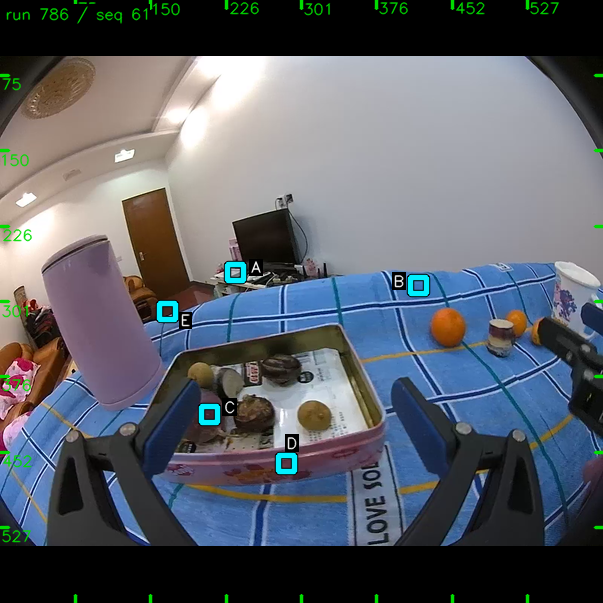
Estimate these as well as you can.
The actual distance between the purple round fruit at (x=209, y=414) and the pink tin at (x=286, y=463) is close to 8cm.
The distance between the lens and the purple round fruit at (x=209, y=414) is 17cm.
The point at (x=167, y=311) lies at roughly 316cm from the camera.
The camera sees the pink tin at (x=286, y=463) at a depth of 13cm.
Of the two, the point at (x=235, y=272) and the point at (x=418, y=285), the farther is the point at (x=235, y=272).
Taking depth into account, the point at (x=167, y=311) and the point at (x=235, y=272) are 171cm apart.
